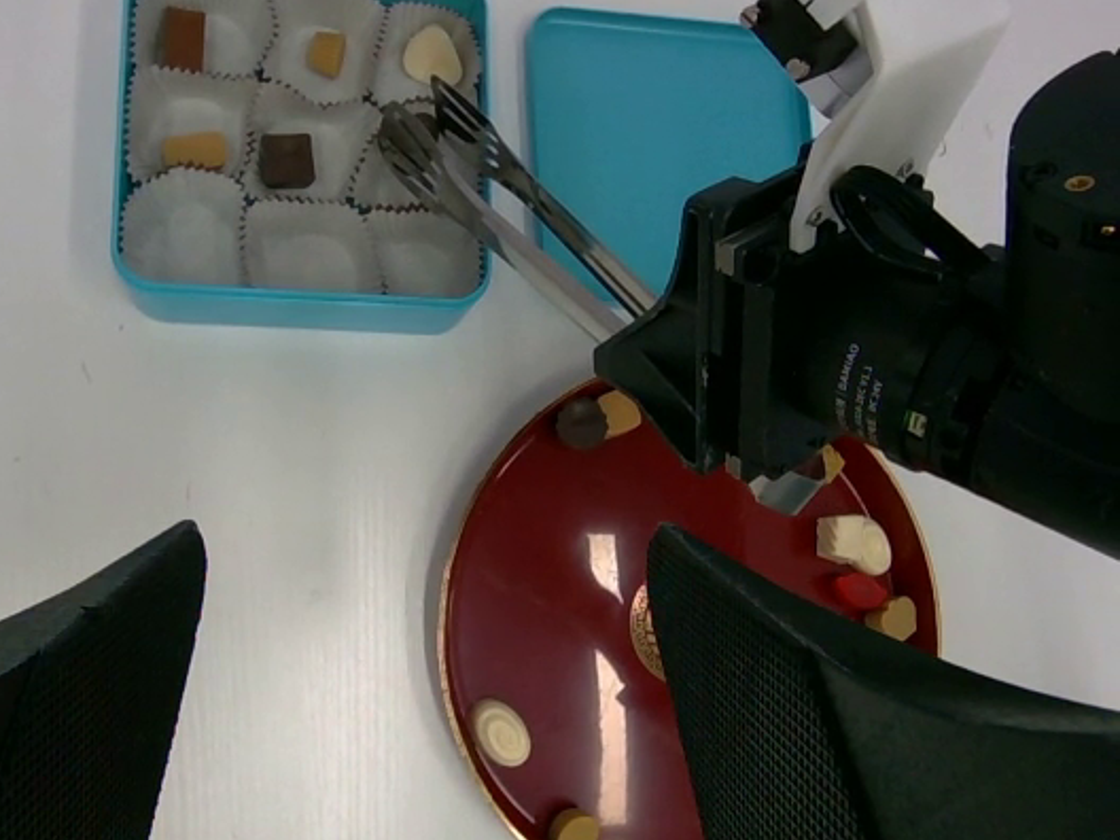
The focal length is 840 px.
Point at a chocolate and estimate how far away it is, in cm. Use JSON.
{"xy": [287, 151], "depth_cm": 44.5}
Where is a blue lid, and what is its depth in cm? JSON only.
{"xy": [650, 109], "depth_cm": 51.5}
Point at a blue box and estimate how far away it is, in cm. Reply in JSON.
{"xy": [189, 304], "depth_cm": 41.1}
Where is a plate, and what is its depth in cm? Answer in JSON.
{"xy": [548, 628], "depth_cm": 45.8}
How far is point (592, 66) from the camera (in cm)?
51.1
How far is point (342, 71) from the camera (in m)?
0.459
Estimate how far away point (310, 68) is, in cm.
45.8
